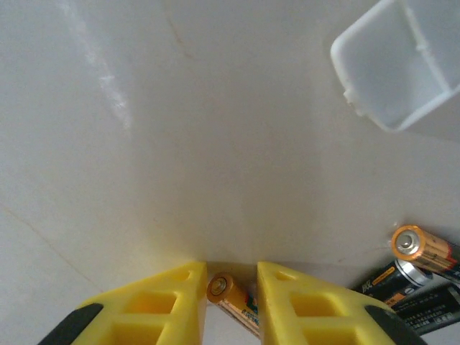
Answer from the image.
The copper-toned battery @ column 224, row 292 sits 0.3in from the gripper's fingertips.
